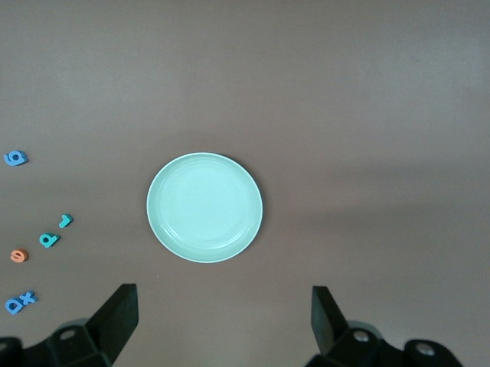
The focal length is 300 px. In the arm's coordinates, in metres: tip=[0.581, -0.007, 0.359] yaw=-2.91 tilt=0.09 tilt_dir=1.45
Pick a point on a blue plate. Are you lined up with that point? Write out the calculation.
Blue plate: at (204, 200)
Spot straight below the gripper: (244, 178)
Gap right in the picture ≈ -0.073 m
Gap up in the picture ≈ -0.042 m
Picture right, in the arm's axes = (cos(yaw), sin(yaw)) = (cos(-2.91), sin(-2.91)) = (-0.973, -0.230)
Picture up, in the arm's axes = (-sin(yaw), cos(yaw)) = (0.230, -0.973)
Move = gap right * picture right + gap up * picture up = -0.073 * (-0.973, -0.230) + (-0.042) * (0.230, -0.973) = (0.061, 0.058) m
Goal = tip + move = (0.581, -0.007) + (0.061, 0.058) = (0.642, 0.051) m
Length of the move = sqrt(0.061^2 + 0.058^2) = 0.084 m
Lined up (within 0.02 m)? 0.084 >= 0.02, so no
